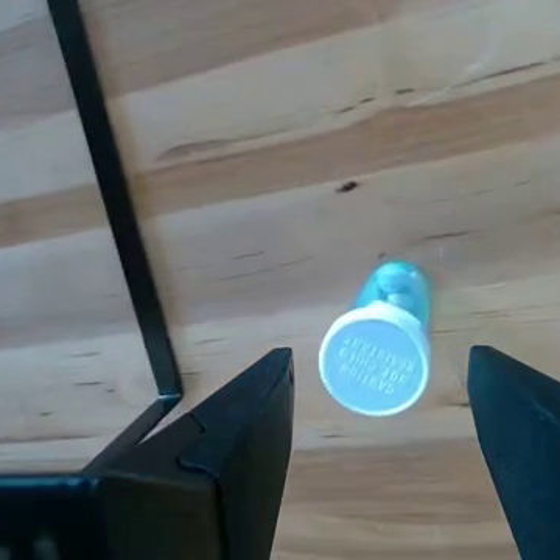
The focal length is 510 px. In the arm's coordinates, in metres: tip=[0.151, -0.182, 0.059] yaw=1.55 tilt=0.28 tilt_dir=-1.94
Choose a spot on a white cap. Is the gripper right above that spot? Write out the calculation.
White cap: at (374, 358)
Going straight down, the gripper lands at: (395, 353)
Offset right in the image ≈ -0.005 m
Offset up in the image ≈ -0.001 m
Image right, in the arm's axes = (cos(yaw), sin(yaw)) = (cos(1.55), sin(1.55)) = (0.021, 1.000)
Image up, in the arm's axes = (-sin(yaw), cos(yaw)) = (-1.000, 0.021)
Move = offset right × image right + offset up × image up = -0.005 × (0.021, 1.000) + (-0.001) × (-1.000, 0.021) = (0.001, -0.005) m
Goal = tip + move = (0.151, -0.182) + (0.001, -0.005) = (0.152, -0.187) m
Length of the move = √(0.001² + (-0.005)²) = 0.005 m
Lined up (within 0.02 m)? 0.005 < 0.02, so yes
